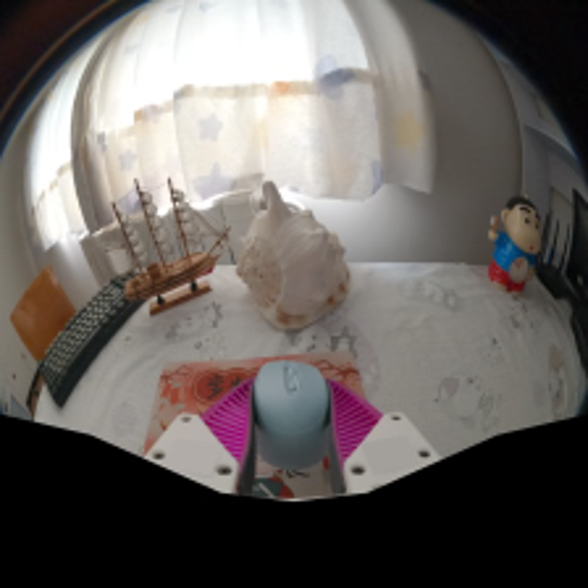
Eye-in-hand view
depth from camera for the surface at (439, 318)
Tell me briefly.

31.6 cm.

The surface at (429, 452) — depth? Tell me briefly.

6.1 cm from the camera.

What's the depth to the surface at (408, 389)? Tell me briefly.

Somewhere near 23.4 cm.

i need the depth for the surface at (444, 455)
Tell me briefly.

Roughly 15.5 cm from the viewpoint.

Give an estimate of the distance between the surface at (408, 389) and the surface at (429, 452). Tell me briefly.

20.0 cm or so.

